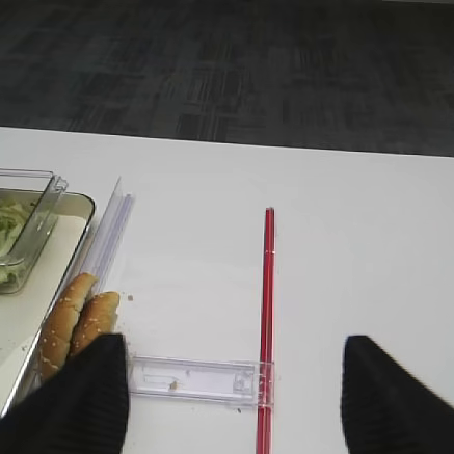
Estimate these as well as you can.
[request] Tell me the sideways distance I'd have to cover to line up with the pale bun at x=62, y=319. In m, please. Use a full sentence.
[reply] Measured sideways from the fingers, the position of the pale bun at x=62, y=319 is 0.115 m to the left.
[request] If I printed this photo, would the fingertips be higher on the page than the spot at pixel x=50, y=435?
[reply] Yes.
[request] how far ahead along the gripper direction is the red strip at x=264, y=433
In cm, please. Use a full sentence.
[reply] In the gripper's forward direction, the gap from the tips to the red strip at x=264, y=433 measures 19.8 cm.
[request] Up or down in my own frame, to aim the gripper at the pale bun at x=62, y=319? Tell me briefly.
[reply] It's down in the gripper's frame.
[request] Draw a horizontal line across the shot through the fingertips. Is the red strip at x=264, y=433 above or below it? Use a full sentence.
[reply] In the shot, the red strip at x=264, y=433 is below the fingertips.
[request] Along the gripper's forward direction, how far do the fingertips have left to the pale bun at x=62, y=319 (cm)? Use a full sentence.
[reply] Only counting the approach direction, the pale bun at x=62, y=319 is forward of the fingertip plane by 19.9 cm.
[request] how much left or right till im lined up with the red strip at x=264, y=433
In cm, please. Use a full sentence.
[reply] The horizontal offset in the image from the tool tip to the red strip at x=264, y=433 is 2.3 cm to the right.
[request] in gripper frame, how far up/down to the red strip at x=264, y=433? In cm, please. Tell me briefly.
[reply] It's 20.3 cm down.
